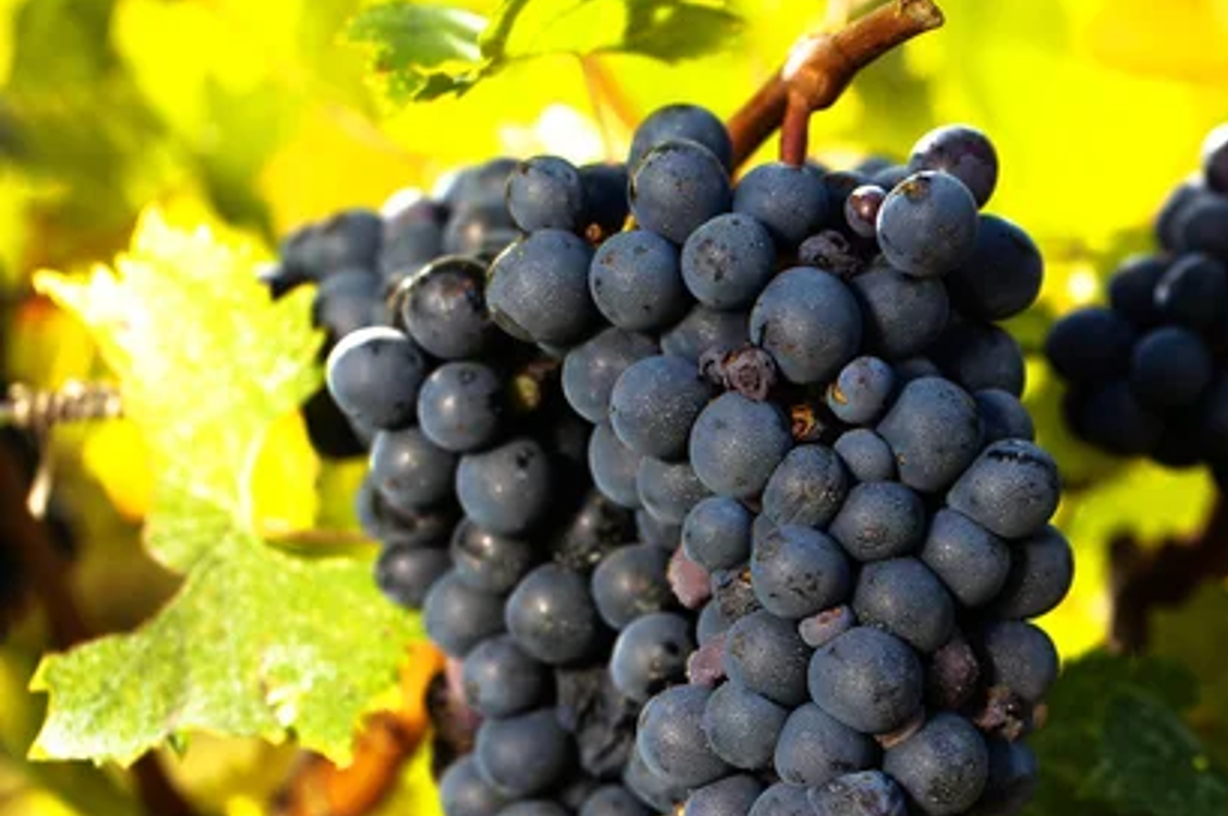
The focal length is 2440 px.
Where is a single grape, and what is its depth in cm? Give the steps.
Position in the image: (544, 289)
Edges: (532, 235), (556, 346)
Span in pixels = √((556 − 532)² + (346 − 235)²) = 114 px
Physical span ≈ 1.5 cm
Depth = focal length × physical span / span in pixels = 2440 × 1.5 / 114 = 32.1 cm
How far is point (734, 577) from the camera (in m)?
0.324
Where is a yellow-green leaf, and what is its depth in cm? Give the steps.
Position in the image: (232, 661)
Edges: (52, 709), (412, 616)
Span in pixels = √((412 − 52)² + (709 − 616)²) = 372 px
Physical span ≈ 5.7 cm
Depth = focal length × physical span / span in pixels = 2440 × 5.7 / 372 = 37.4 cm
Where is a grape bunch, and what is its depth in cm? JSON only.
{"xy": [725, 556], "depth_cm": 32.3}
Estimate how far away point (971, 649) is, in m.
0.322
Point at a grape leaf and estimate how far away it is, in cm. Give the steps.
Position in the image: (208, 520)
Edges: (184, 232), (238, 730)
Span in pixels = √((238 − 184)² + (730 − 232)²) = 501 px
Physical span ≈ 8.0 cm
Depth = focal length × physical span / span in pixels = 2440 × 8.0 / 501 = 39.0 cm
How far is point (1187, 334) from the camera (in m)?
0.419
